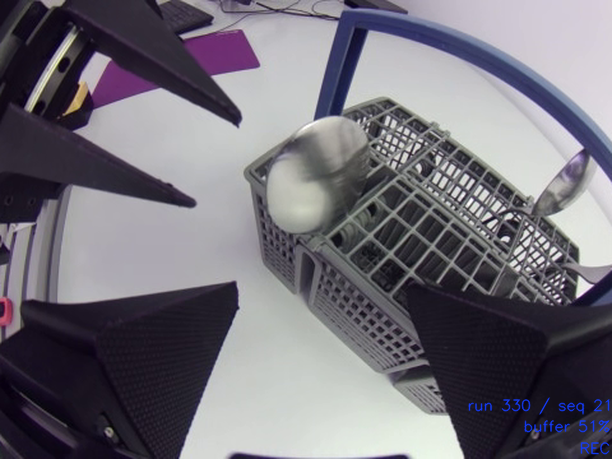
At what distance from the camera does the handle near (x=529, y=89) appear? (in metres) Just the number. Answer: 0.074
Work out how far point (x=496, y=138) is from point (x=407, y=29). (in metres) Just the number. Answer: 0.452
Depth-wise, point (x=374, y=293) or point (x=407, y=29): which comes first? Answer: point (x=407, y=29)
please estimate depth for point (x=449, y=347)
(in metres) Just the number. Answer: 0.072
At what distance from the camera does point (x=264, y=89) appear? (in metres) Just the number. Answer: 0.428
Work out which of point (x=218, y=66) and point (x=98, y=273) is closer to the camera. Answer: point (x=98, y=273)
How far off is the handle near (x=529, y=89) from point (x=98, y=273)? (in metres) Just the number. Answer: 0.360
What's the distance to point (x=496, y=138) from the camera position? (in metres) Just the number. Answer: 0.419
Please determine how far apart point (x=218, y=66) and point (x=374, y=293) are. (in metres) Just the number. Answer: 0.514
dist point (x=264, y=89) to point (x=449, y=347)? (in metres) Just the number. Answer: 0.455
